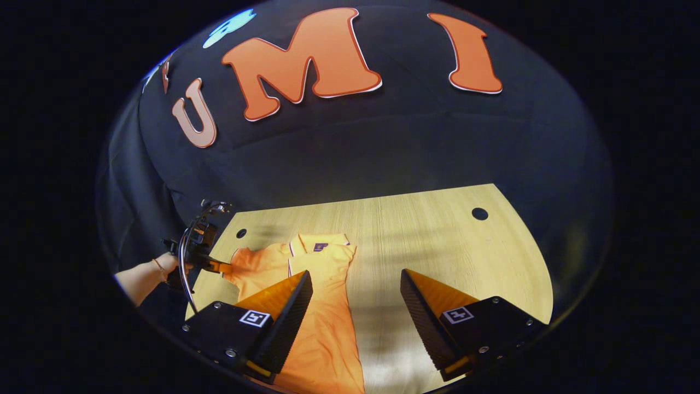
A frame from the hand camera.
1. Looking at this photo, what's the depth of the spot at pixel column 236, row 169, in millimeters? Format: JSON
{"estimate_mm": 532}
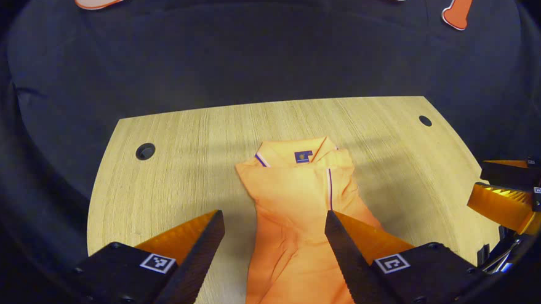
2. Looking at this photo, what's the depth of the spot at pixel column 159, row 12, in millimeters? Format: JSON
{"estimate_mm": 219}
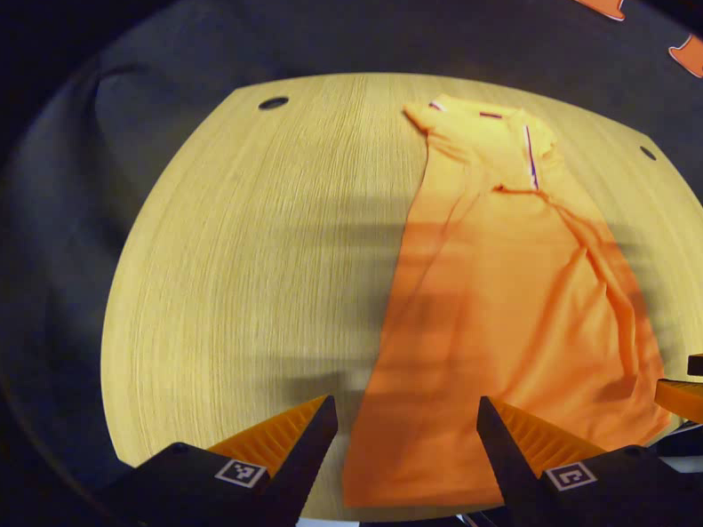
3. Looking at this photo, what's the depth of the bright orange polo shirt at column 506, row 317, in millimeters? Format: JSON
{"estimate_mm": 220}
